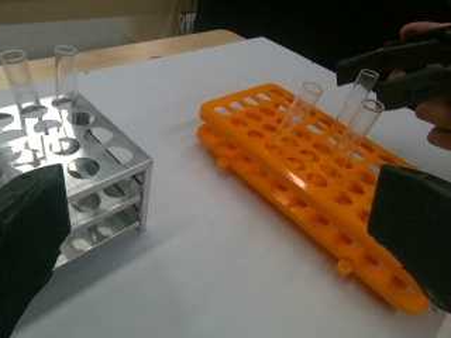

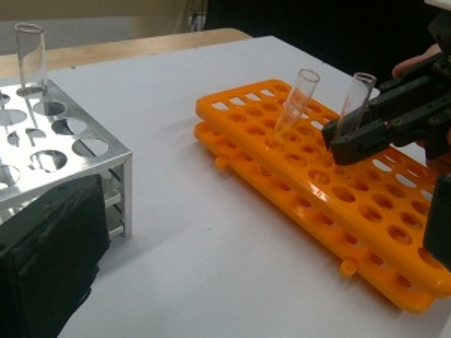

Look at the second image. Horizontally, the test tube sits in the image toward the left.
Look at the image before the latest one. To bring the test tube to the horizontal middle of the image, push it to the right.
